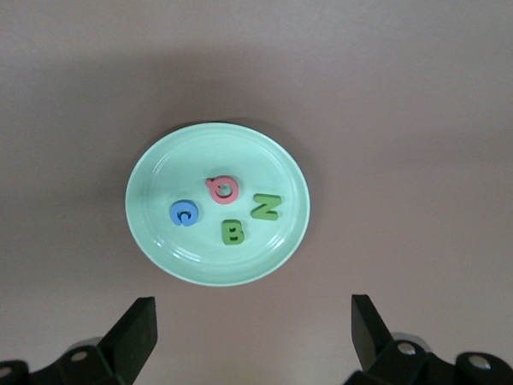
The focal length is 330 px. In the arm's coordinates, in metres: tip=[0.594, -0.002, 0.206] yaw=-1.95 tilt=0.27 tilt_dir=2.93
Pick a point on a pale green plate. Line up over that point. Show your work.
Pale green plate: at (247, 149)
Spot straight below the gripper: (254, 162)
Gap right in the image ~ -0.007 m
Gap up in the image ~ 0.015 m
Image right, in the arm's axes = (cos(yaw), sin(yaw)) = (cos(-1.95), sin(-1.95)) = (-0.370, -0.929)
Image up, in the arm's axes = (-sin(yaw), cos(yaw)) = (0.929, -0.370)
Move = gap right * image right + gap up * image up = -0.007 * (-0.370, -0.929) + 0.015 * (0.929, -0.370) = (0.017, 0.001) m
Target = tip + move = (0.594, -0.002) + (0.017, 0.001) = (0.611, -0.001) m
Length of the move = sqrt(0.017**2 + 0.001**2) = 0.017 m
Lined up before moving (within 0.02 m)? 0.017 < 0.02, so yes
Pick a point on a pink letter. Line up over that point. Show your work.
Pink letter: at (222, 190)
Spot straight below the gripper: (254, 162)
Gap right in the image ~ -0.037 m
Gap up in the image ~ -0.032 m
Image right, in the arm's axes = (cos(yaw), sin(yaw)) = (cos(-1.95), sin(-1.95)) = (-0.370, -0.929)
Image up, in the arm's axes = (-sin(yaw), cos(yaw)) = (0.929, -0.370)
Move = gap right * image right + gap up * image up = -0.037 * (-0.370, -0.929) + (-0.032) * (0.929, -0.370) = (-0.016, 0.046) m
Target = tip + move = (0.594, -0.002) + (-0.016, 0.046) = (0.578, 0.044) m
Length of the move = sqrt((-0.016)**2 + 0.046**2) = 0.049 m
Lined up before moving (within 0.02 m)? 0.049 >= 0.02, so no
